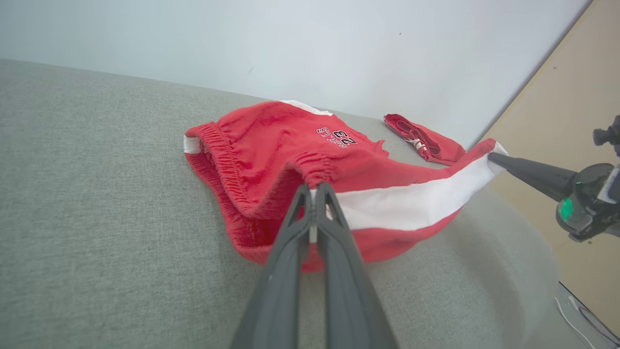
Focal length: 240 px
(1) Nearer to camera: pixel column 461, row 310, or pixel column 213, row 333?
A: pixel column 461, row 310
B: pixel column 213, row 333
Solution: B
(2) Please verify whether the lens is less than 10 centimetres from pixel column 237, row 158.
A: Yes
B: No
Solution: B
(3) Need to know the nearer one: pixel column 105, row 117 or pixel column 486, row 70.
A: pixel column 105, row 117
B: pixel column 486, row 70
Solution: A
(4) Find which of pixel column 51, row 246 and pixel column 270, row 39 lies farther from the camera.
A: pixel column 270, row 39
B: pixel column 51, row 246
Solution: A
